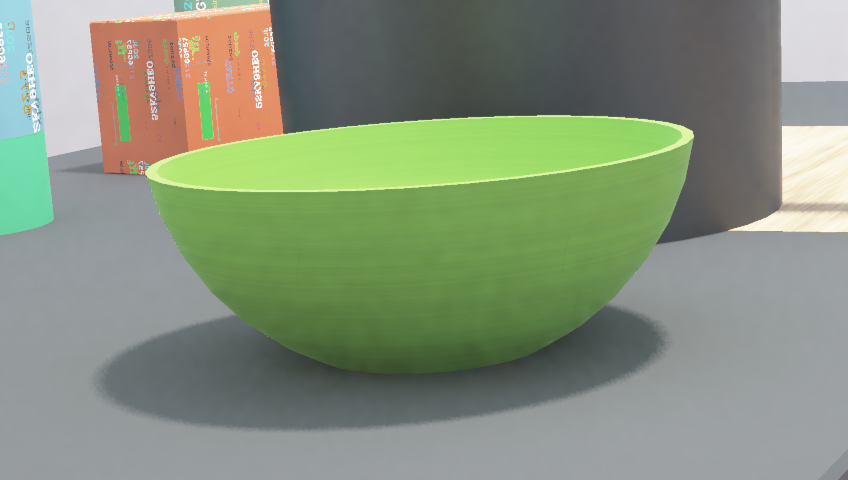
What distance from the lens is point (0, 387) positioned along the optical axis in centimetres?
48.3

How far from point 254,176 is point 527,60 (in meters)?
0.117

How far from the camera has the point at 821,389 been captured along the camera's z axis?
42.3 centimetres

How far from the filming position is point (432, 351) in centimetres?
45.0

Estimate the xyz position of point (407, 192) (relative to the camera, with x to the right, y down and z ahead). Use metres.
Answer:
(-0.004, -0.011, 0.415)

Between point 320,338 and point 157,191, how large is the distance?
5.8cm

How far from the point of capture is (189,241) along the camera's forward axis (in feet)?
1.496

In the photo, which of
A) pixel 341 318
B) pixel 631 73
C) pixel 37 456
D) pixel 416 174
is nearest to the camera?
pixel 37 456

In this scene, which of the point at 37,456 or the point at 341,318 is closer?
the point at 37,456

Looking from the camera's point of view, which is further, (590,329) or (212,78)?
(212,78)

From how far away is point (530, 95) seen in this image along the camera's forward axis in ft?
1.990

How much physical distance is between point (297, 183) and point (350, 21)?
0.328 ft

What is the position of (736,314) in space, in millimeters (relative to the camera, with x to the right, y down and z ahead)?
(89, 21, 508)

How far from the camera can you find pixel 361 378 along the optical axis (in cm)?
46.5

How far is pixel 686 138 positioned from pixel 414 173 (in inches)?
4.45

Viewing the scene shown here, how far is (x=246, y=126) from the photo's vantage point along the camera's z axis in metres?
0.924

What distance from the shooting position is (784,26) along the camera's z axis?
3.462 meters
